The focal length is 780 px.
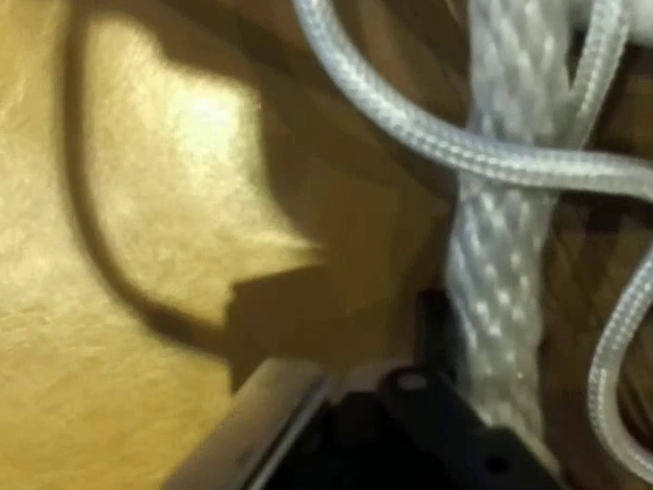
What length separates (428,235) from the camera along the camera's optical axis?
0.155 m

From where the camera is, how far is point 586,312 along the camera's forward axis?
0.155 m

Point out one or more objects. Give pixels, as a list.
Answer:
- thick braided rope [511,63]

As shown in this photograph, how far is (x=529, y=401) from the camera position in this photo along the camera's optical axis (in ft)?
0.477

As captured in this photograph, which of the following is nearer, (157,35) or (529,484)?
(529,484)

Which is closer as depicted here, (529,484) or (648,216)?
(529,484)

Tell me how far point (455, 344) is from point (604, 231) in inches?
1.53

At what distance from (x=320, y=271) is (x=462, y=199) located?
0.035 meters

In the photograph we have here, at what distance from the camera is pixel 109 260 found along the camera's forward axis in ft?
0.542

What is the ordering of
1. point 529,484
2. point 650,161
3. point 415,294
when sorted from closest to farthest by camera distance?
point 529,484 → point 650,161 → point 415,294

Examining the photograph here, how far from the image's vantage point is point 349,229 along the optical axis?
157 millimetres

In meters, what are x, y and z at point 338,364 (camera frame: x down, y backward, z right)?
(0.025, -0.165, 0.003)

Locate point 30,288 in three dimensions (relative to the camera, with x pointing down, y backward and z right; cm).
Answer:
(0.9, -16.9, -5.9)

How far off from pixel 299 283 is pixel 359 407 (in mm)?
47

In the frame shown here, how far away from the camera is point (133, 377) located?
0.171 metres

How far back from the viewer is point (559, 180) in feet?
0.431

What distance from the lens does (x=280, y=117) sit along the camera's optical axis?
153mm

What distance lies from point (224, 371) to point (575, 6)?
0.101 meters
